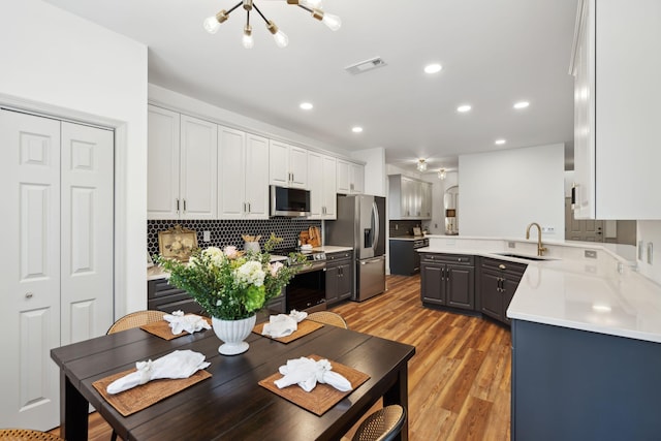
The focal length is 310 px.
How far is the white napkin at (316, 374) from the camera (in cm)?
109.5
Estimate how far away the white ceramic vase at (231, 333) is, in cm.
133.1
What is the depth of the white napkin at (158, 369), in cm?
113.4
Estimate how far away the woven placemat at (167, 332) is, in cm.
161.3
